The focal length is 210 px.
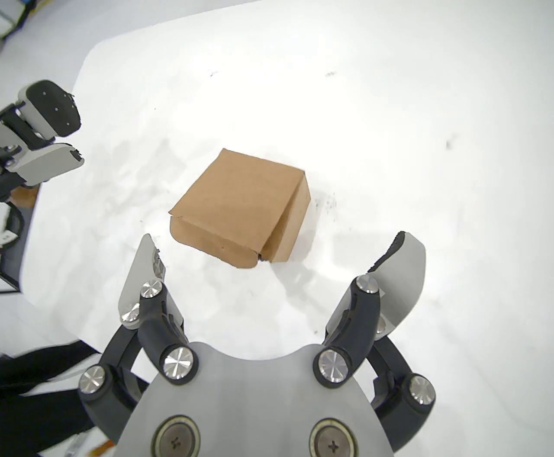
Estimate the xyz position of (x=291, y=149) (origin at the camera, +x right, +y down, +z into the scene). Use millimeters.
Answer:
(34, -88, 265)

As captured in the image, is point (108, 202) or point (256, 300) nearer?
point (256, 300)

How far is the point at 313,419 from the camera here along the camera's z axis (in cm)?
4.6

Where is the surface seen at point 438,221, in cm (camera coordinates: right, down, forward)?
(17.9, 0.3, 20.2)

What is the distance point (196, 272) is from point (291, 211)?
0.574 feet

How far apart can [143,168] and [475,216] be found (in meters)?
0.437

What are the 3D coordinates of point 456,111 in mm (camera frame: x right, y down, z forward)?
(214, -118, 212)

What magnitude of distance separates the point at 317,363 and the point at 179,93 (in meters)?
0.406

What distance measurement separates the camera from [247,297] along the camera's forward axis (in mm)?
251

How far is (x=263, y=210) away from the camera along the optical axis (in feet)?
0.509

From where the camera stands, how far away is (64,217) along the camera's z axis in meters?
0.376

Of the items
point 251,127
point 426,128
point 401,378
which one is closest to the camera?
point 401,378

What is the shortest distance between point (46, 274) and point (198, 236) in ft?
1.380

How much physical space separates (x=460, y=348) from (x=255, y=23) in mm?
497

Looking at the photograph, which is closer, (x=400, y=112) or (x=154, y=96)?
(x=400, y=112)

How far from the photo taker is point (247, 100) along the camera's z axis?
298mm

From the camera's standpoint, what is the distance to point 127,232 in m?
0.324

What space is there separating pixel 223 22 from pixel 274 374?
1.554 ft

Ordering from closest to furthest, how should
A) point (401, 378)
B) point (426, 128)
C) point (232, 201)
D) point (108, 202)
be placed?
point (401, 378) → point (232, 201) → point (426, 128) → point (108, 202)

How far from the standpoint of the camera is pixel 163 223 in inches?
12.03

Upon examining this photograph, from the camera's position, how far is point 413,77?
9.14 inches

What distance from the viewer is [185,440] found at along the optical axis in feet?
0.141
